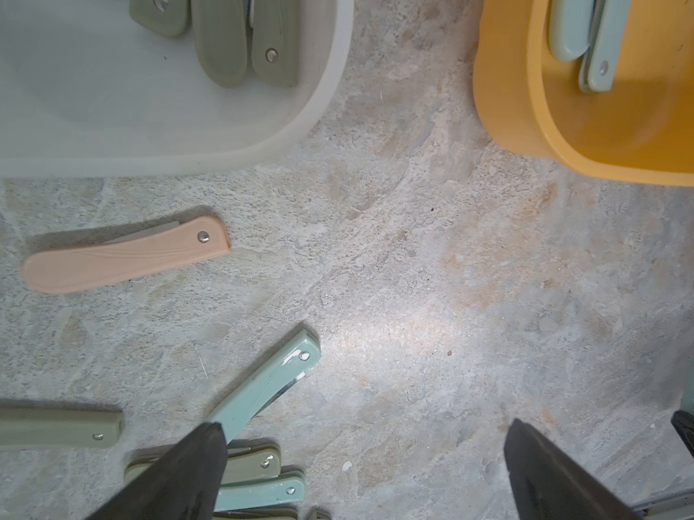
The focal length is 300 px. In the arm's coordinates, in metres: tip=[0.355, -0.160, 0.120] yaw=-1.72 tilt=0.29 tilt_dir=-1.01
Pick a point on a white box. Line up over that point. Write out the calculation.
White box: at (85, 94)
Spot straight below the gripper: (331, 294)
Gap right in the picture ≈ -0.110 m
Gap up in the picture ≈ 0.105 m
Picture right, in the arm's axes = (cos(yaw), sin(yaw)) = (cos(-1.72), sin(-1.72)) = (-0.149, -0.989)
Picture up, in the arm's axes = (-sin(yaw), cos(yaw)) = (0.989, -0.149)
Move = gap right × picture right + gap up × picture up = -0.110 × (-0.149, -0.989) + 0.105 × (0.989, -0.149) = (0.120, 0.093) m
New position = tip + move = (0.355, -0.160) + (0.120, 0.093) = (0.475, -0.067) m
Length of the move = √(0.120² + 0.093²) = 0.152 m
Lined up to begin with (within 0.02 m)? 0.152 ≥ 0.02, so no
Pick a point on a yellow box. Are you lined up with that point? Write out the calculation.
Yellow box: at (649, 131)
Spot straight below the gripper: (331, 294)
Gap right in the picture ≈ 0.211 m
Gap up in the picture ≈ 0.095 m
Picture right, in the arm's axes = (cos(yaw), sin(yaw)) = (cos(-1.72), sin(-1.72)) = (-0.149, -0.989)
Picture up, in the arm's axes = (-sin(yaw), cos(yaw)) = (0.989, -0.149)
Move = gap right × picture right + gap up × picture up = 0.211 × (-0.149, -0.989) + 0.095 × (0.989, -0.149) = (0.063, -0.223) m
New position = tip + move = (0.355, -0.160) + (0.063, -0.223) = (0.418, -0.383) m
Length of the move = √(0.063² + (-0.223)²) = 0.232 m
Lined up (within 0.02 m)? 0.232 ≥ 0.02, so no
